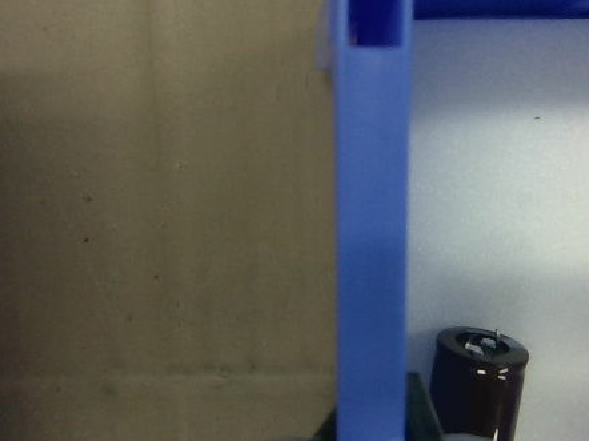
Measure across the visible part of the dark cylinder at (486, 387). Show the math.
True size ≈ 2.7 cm
Opposite edges: (432, 377), (521, 394)
Size in pixels = √((521 − 432)² + (394 − 377)²) = 91 px
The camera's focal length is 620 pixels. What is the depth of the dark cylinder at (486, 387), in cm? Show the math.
Depth = focal length × true size / size in pixels = 620 × 2.7 / 91 = 18.4 cm
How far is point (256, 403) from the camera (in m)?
0.26
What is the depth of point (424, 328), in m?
0.21
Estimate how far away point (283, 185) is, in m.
0.24
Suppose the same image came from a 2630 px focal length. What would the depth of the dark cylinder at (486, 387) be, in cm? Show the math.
Depth = focal length × true size / size in pixels = 2630 × 2.7 / 91 = 78.0 cm
